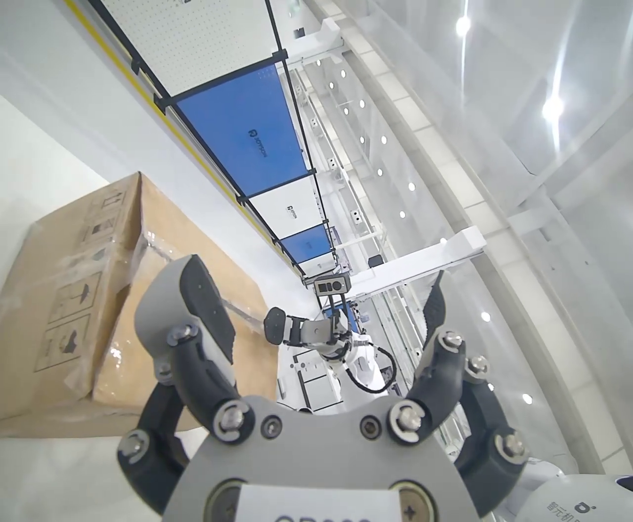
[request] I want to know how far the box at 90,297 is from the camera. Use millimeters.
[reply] 175mm
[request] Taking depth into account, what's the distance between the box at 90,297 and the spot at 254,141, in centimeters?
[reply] 275.4cm
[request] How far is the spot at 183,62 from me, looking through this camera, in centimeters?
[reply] 171.0cm
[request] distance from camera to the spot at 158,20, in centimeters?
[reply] 143.6cm
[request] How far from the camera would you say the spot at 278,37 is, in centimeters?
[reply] 177.2cm
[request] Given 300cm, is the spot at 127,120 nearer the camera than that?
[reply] yep
